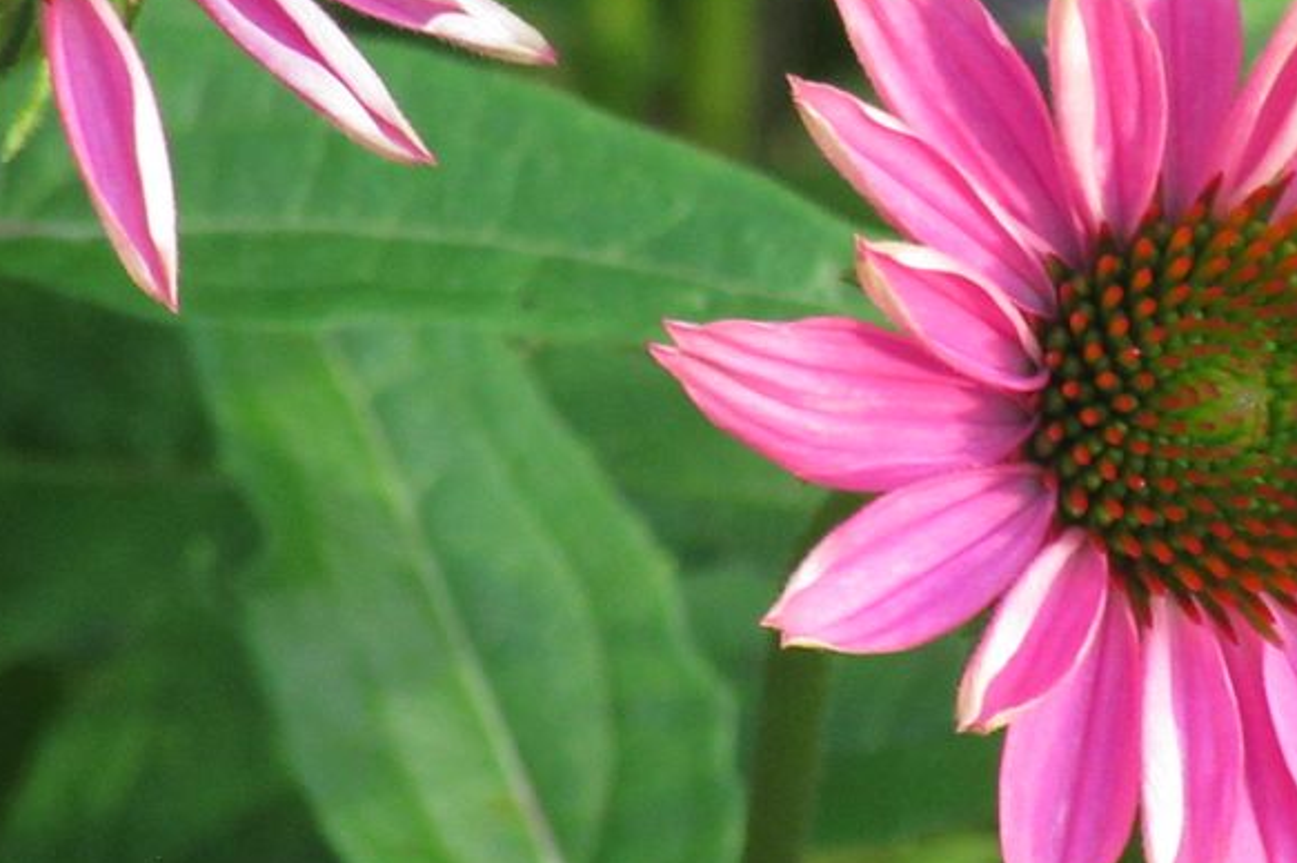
Based on this photo, what's the distance between the large green leaf seen at (490, 706) and the coneflower center cone seen at (1235, 405)? Answer in centimeters. Answer: about 8.5 centimetres
Find the depth of the green leaf seen at (417, 227). Answer in centimeters. Answer: about 33.8 centimetres
Could you tell me how far apart the green leaf seen at (417, 227) and the pink flower seen at (1266, 428) really are? Answer in centimeters. Answer: about 6.7 centimetres
Given 19 centimetres, is the pink flower seen at (1266, 428) nearer the camera than that? Yes or no? Answer: no
Is the large green leaf seen at (490, 706) farther from the camera than the curved petal seen at (1068, 790), or is it the other way around? Answer: the large green leaf
So how far is the curved petal seen at (1068, 790) from the point at (488, 107)? Answer in centimeters. Answer: about 7.7 centimetres
Need depth of the coneflower center cone seen at (1235, 405) from the camera. Answer in centimeters. Answer: about 31.1 centimetres
